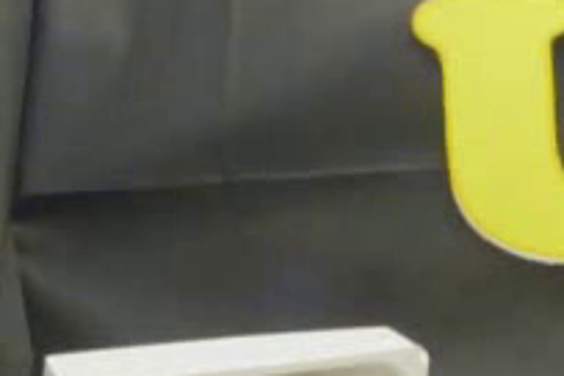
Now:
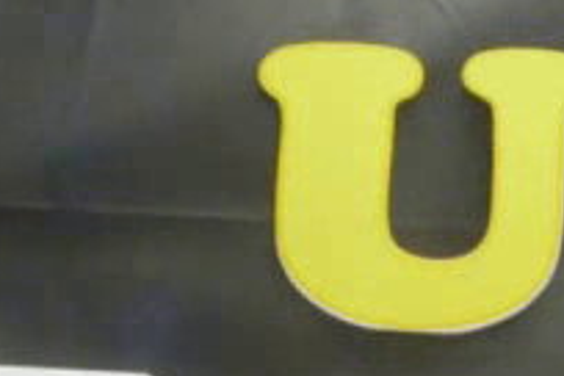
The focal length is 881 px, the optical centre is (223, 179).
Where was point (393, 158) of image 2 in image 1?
[556, 94]
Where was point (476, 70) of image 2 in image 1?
out of view
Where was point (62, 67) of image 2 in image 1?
[208, 41]
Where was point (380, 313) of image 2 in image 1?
out of view
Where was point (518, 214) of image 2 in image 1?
out of view
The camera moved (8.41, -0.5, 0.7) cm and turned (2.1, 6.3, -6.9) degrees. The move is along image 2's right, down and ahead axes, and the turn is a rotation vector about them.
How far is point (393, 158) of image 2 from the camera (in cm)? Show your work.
In image 1: (556, 94)
Lens distortion: too large to triangulate
Depth ≈ 93.3 cm
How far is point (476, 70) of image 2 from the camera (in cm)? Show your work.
In image 1: out of view, so can't triangulate
Depth ≈ 91.4 cm
